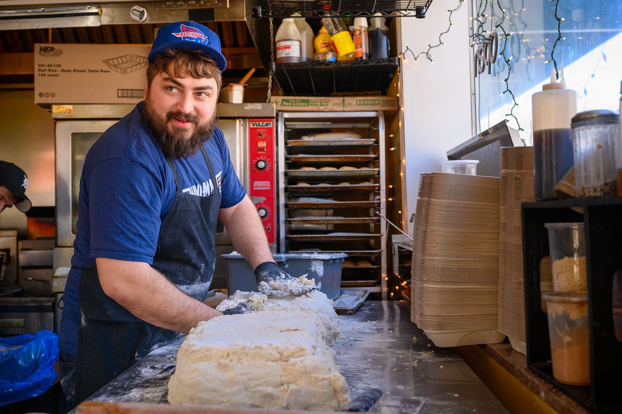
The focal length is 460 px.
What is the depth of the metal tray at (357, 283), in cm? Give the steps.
Edge pixels: (340, 283), (379, 282)
Real size ~ 26.0 cm
Size in the image = sqrt((379 - 340)**2 + (283 - 282)**2) = 39 px
Depth = focal length * real size / size in the image = 460 * 26.0 / 39 = 306.7 cm
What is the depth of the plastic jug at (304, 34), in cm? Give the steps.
Edge pixels: (297, 12), (309, 61)
Real size ~ 34.9 cm
Size in the image = sqrt((309 - 297)**2 + (61 - 12)**2) = 50 px
Depth = focal length * real size / size in the image = 460 * 34.9 / 50 = 321.1 cm
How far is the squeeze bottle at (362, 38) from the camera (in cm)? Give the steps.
Edge pixels: (359, 16), (361, 59)
Real size ~ 28.4 cm
Size in the image = sqrt((361 - 359)**2 + (59 - 16)**2) = 43 px
Depth = focal length * real size / size in the image = 460 * 28.4 / 43 = 303.8 cm
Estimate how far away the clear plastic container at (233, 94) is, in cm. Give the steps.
Edge pixels: (219, 93), (243, 93)
Real size ~ 16.8 cm
Size in the image = 243 - 219 = 24 px
Depth = focal length * real size / size in the image = 460 * 16.8 / 24 = 322.0 cm
